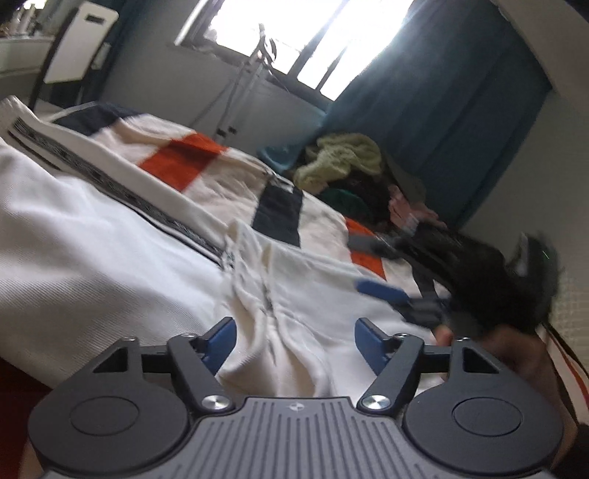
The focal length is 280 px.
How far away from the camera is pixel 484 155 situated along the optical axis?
65.65 inches

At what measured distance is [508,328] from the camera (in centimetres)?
15.5

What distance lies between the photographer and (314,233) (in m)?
0.547

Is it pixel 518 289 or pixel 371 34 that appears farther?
pixel 371 34

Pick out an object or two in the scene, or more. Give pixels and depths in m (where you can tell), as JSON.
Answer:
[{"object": "cover", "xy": [184, 162], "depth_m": 0.418}, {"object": "dark woven tape", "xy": [110, 192], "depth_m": 0.227}, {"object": "white garment", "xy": [92, 258], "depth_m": 0.139}, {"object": "blue curtain", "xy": [442, 111], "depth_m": 1.494}, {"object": "white cloth", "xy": [280, 332]}]

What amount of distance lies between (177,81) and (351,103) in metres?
1.061

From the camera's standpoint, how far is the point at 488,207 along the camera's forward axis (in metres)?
1.797

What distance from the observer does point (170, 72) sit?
122.5 centimetres

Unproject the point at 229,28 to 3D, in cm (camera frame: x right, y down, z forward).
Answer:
(-47.0, -145.3, 124.2)

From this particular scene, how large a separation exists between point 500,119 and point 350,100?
126.3cm

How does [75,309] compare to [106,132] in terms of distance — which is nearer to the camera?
[75,309]

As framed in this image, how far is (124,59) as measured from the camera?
42.74 inches

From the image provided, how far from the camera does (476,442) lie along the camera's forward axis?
0.041m

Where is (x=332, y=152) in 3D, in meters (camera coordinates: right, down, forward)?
(0.154, -0.537, 1.349)

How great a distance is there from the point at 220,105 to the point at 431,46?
1.411m

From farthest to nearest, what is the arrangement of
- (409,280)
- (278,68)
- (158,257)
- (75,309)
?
(278,68)
(409,280)
(158,257)
(75,309)

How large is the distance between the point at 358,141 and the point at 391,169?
264 millimetres

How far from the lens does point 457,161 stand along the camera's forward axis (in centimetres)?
169.8
